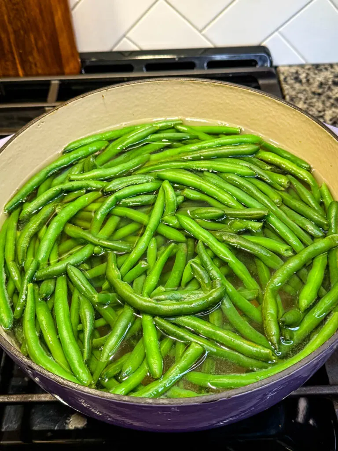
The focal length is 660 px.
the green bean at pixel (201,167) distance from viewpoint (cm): 59
